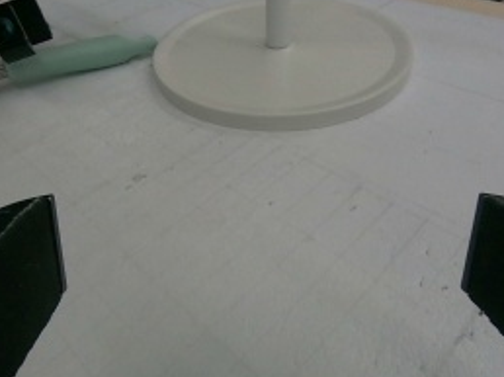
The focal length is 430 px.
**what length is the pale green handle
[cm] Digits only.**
12.4

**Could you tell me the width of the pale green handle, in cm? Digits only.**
2.5

